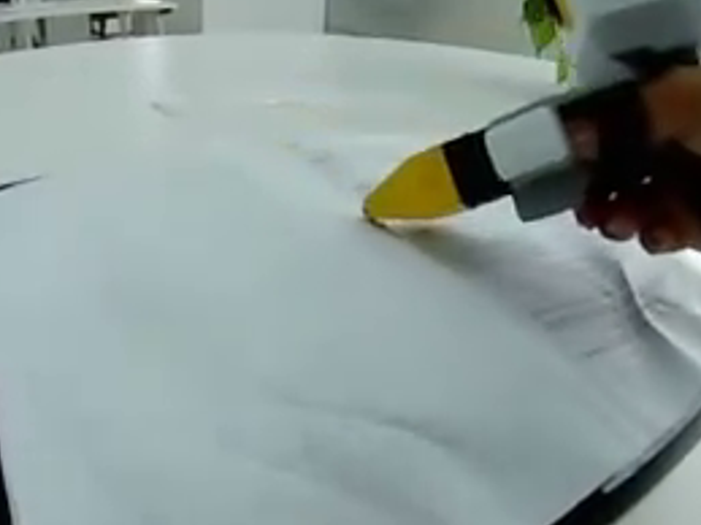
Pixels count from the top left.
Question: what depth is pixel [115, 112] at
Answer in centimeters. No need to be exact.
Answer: 46 cm

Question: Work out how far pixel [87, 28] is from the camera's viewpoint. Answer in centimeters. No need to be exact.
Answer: 436 cm

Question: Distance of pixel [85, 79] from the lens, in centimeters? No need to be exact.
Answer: 59 cm

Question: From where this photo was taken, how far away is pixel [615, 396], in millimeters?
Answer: 190 mm

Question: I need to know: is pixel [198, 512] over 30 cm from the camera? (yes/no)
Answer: No

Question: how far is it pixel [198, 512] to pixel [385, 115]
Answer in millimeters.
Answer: 463 mm

